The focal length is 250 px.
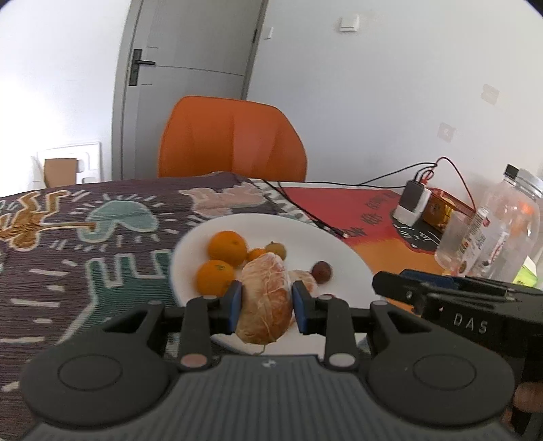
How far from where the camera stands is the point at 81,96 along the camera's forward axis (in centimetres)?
104.0

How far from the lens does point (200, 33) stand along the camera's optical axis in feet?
3.94

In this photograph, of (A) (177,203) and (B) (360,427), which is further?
(A) (177,203)

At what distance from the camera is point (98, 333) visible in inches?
2.40

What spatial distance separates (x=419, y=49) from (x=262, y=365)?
97.9 cm

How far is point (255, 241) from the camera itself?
0.30 meters

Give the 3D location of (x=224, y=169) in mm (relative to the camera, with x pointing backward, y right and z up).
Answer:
(-763, -138, 179)

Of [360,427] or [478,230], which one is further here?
[478,230]

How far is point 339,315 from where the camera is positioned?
87 millimetres

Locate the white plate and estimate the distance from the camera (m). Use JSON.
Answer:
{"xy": [339, 244], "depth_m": 0.303}

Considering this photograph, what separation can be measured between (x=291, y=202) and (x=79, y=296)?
36.5 centimetres

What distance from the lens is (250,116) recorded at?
767mm

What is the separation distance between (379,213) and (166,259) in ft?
1.59

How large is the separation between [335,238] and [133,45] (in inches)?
62.27

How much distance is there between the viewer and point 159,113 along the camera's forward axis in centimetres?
137.3

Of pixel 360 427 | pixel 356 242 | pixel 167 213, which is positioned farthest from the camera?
pixel 356 242

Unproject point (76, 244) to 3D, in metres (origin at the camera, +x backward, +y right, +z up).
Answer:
(-0.245, -0.237, -0.022)

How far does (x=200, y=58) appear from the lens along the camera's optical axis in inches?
51.23
